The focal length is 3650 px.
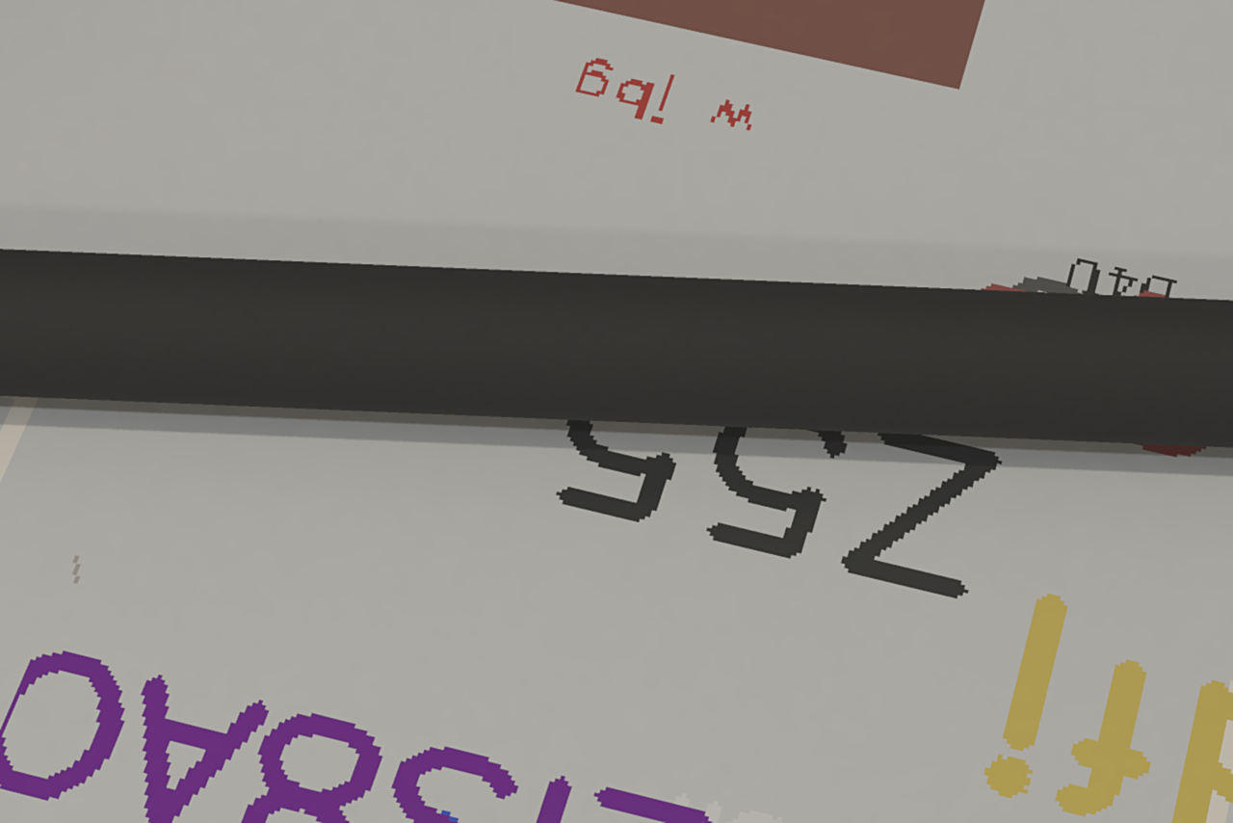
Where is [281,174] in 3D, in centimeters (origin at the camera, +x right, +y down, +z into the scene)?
(-5.9, -4.2, 64.8)

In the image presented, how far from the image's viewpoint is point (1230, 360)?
598 mm

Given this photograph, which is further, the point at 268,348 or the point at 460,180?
the point at 460,180

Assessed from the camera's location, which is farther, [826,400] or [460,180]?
[460,180]

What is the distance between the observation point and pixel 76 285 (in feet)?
1.973

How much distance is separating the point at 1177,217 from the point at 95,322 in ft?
0.628

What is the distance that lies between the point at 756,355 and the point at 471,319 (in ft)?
0.155

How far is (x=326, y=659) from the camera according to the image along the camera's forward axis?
59.1 centimetres

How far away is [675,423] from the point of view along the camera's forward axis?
1.997 ft

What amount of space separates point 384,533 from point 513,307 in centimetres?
4.3

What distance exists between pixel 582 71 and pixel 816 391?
9.4 cm

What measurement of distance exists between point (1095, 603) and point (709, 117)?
0.120 metres

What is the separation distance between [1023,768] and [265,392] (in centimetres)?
13.9

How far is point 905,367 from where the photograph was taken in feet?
1.963

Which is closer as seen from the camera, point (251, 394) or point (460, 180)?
point (251, 394)

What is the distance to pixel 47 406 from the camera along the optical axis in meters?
0.618

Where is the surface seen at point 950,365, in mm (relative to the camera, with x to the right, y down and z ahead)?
(55, -7, 598)

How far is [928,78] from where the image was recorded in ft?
2.177

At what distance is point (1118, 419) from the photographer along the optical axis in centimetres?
60.2

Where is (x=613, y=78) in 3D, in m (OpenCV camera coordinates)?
(-0.001, -0.060, 0.662)

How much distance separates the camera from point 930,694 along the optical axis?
0.589m
